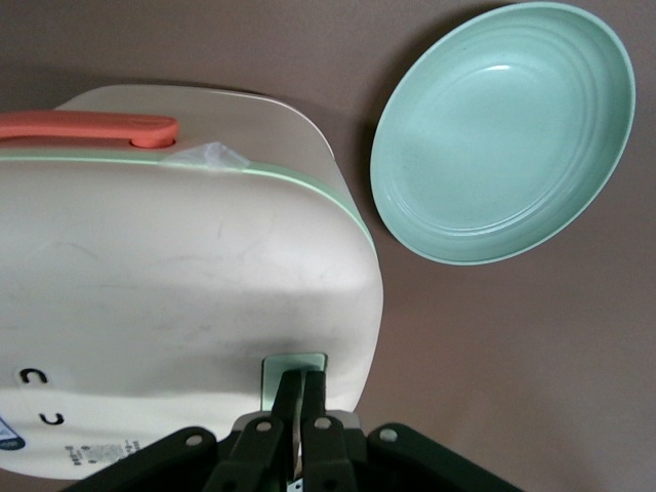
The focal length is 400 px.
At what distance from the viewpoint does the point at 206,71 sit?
0.26 meters

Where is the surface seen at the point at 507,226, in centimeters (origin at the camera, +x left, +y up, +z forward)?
(-15.5, 1.8, 34.7)

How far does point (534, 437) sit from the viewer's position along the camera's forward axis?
58.3 cm

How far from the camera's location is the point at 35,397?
145 millimetres

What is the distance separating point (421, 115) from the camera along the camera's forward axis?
28.5 cm

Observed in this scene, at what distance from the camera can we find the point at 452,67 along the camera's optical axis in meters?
0.27

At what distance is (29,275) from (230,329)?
63mm

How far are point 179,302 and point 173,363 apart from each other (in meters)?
0.03

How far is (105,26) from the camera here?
9.38 inches

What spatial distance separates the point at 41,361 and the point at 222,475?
9.7 cm

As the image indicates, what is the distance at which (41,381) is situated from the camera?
14.1cm

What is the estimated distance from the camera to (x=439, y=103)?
0.28 m

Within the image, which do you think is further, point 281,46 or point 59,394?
point 281,46

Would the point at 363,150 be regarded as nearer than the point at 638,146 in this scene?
Yes

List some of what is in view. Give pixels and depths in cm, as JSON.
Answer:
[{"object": "small pale green button", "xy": [294, 365], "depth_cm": 15.3}]

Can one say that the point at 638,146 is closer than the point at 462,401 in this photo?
Yes

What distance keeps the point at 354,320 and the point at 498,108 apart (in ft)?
0.74

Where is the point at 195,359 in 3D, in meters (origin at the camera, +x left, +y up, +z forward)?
(0.050, -0.041, 0.145)
